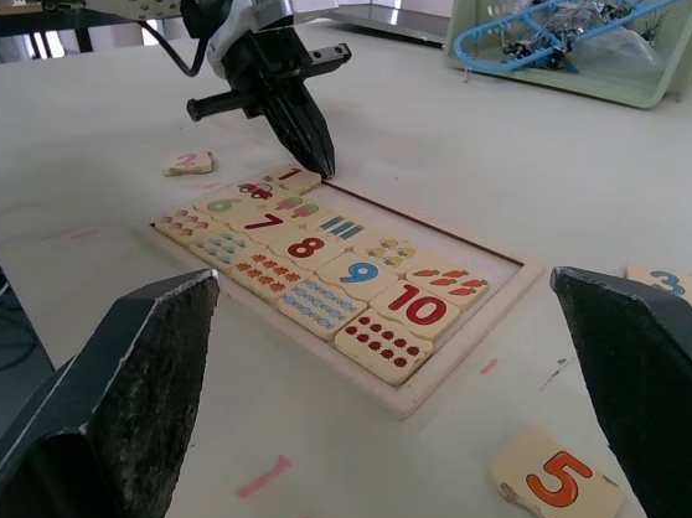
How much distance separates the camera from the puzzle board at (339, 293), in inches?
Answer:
9.2 inches
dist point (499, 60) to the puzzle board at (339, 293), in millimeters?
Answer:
466 millimeters
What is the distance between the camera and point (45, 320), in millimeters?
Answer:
223 millimeters
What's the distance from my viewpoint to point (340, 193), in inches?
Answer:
12.8 inches
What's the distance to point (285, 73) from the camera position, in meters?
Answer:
0.326 meters
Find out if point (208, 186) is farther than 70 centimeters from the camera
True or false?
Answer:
false
